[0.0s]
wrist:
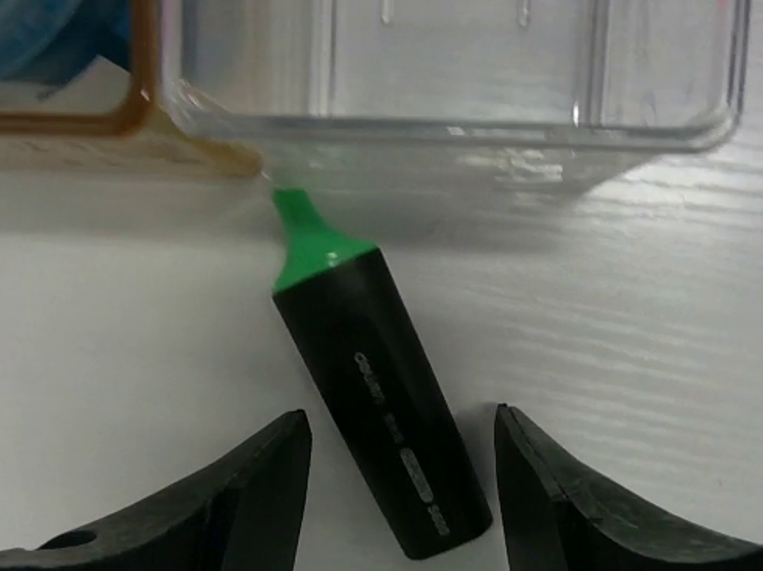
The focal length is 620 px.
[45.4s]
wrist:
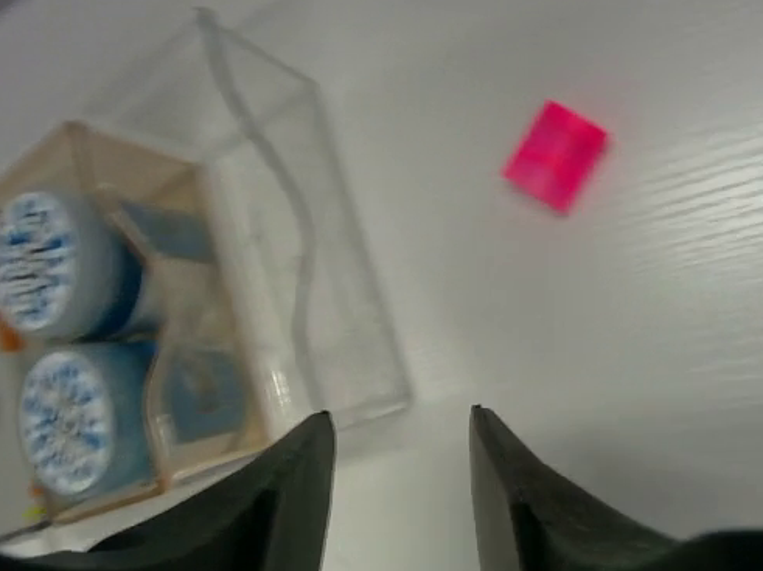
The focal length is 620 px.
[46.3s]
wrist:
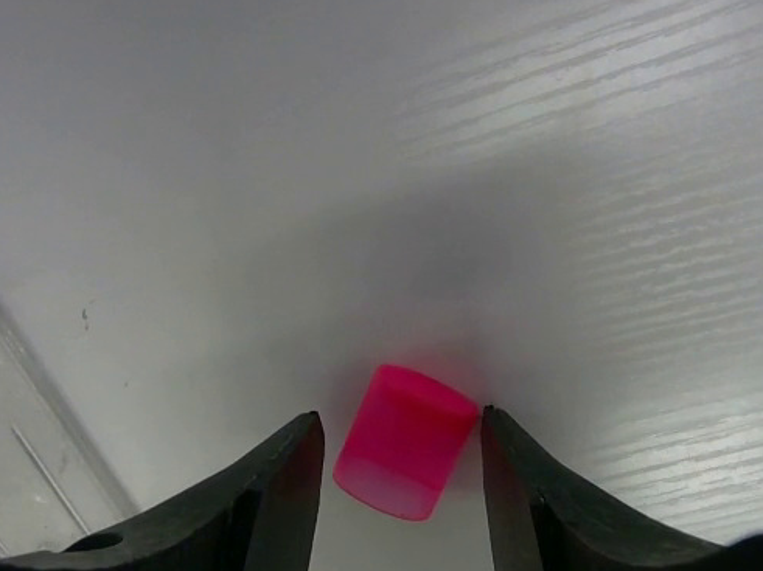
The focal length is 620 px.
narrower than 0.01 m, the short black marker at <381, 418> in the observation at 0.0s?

no

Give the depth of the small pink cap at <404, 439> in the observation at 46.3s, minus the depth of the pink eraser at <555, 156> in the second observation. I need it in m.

-0.065 m

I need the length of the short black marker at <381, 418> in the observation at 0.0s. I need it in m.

0.093 m

